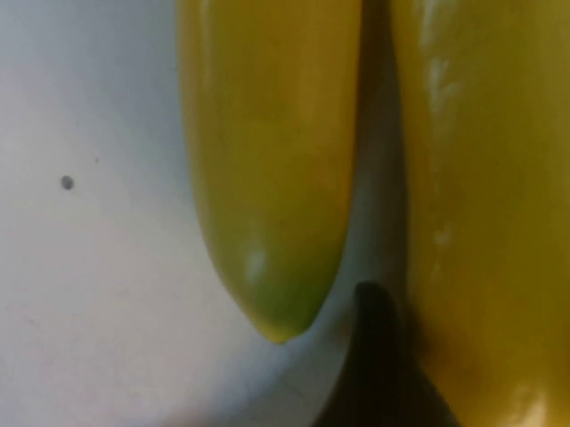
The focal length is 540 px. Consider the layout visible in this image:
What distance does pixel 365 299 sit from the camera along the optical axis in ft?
0.348

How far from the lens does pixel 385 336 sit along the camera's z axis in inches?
3.57

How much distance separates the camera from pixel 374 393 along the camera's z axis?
74 millimetres

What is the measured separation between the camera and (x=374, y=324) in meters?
0.095

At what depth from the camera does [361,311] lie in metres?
0.101

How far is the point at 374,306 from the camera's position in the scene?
10.2 cm

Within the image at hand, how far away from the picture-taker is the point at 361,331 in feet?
0.304
